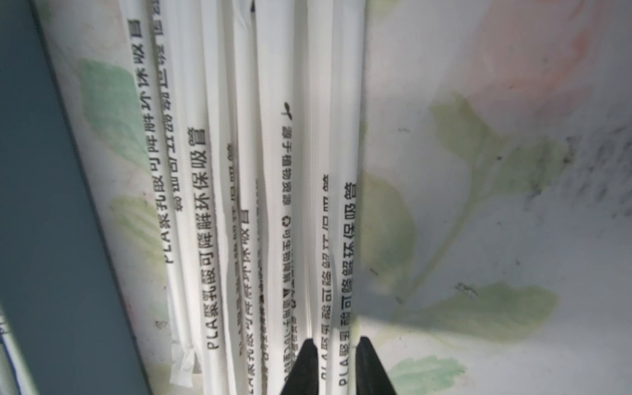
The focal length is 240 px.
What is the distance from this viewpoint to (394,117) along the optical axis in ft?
0.299

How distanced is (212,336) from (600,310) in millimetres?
165

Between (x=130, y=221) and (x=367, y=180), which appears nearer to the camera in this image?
(x=367, y=180)

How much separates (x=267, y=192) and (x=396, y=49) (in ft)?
0.223

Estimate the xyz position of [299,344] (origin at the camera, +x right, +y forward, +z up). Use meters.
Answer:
(-0.007, 0.111, -0.064)

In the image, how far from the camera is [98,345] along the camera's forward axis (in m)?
0.117

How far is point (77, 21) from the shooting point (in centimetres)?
10.6

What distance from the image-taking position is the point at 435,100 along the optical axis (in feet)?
0.289

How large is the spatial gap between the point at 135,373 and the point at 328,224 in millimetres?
134

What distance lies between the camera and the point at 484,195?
9.1 cm

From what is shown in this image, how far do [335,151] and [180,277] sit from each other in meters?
0.090

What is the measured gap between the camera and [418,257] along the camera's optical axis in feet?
0.326

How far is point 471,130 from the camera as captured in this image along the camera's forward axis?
8.8cm

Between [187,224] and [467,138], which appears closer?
[467,138]

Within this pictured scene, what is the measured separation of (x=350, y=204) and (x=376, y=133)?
0.027 meters

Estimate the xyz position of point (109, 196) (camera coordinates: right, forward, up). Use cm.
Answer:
(-9.6, 11.9, 0.0)

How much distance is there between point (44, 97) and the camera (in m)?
0.108

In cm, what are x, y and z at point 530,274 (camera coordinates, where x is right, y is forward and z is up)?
(8.8, 9.3, -2.9)

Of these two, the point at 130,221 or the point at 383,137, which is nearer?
the point at 383,137

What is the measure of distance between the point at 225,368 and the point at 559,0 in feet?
0.609

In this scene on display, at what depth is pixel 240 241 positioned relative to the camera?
0.347 ft
